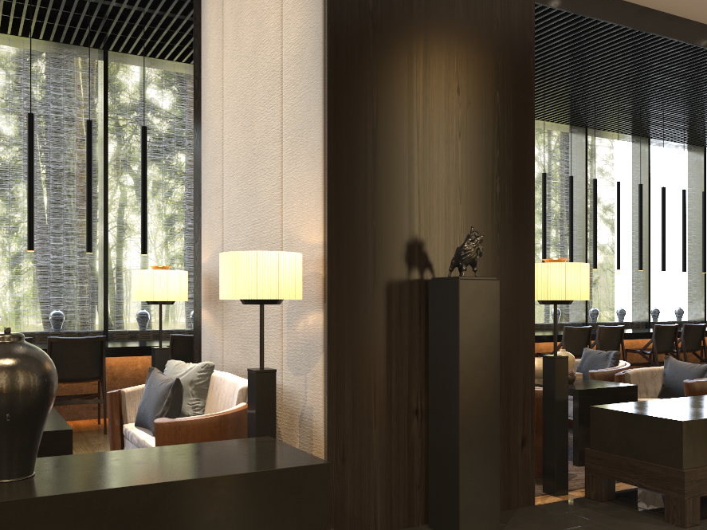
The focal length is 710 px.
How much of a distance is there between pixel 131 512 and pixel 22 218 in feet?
20.3

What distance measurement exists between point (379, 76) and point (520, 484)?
2.22m

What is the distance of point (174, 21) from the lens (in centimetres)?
717

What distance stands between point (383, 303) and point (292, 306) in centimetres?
52

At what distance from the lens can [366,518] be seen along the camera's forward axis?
3260 millimetres

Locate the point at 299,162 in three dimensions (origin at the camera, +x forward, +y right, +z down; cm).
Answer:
(358, -27, -52)

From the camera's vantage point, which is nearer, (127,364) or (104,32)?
(127,364)

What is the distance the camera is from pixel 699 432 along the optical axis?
11.5 ft

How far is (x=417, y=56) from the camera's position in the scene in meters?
3.53

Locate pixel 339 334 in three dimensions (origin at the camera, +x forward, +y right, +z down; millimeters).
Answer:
(3238, -66, 320)

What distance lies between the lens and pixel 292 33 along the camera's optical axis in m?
3.68

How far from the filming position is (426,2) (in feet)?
11.7

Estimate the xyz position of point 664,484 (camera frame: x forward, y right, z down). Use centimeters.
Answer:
(350, 154, 109)

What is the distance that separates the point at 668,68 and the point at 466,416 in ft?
23.4

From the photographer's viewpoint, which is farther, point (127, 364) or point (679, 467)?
point (127, 364)

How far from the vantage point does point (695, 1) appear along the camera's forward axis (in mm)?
7464

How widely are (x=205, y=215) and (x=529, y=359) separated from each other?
244cm

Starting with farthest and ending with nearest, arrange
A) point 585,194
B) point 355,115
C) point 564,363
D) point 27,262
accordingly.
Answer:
point 585,194 → point 27,262 → point 564,363 → point 355,115

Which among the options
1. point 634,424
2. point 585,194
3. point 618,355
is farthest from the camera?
point 585,194

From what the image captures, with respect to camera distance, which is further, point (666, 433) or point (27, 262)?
point (27, 262)

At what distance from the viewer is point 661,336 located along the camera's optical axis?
30.7ft

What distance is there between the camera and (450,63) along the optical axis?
3.63 m

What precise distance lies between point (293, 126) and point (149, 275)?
1643mm
